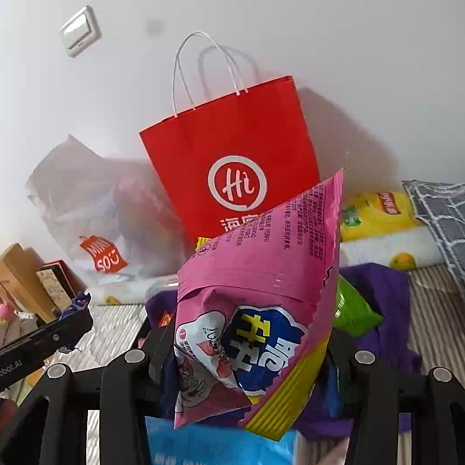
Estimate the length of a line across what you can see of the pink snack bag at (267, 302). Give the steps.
Real size ≈ 4.8 cm
Opposite edges: (177, 296), (335, 307)
Size in the image = √((335 - 177)² + (307 - 296)²) = 158 px
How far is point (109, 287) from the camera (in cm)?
46.7
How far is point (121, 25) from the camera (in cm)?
32.7
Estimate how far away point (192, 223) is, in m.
0.427
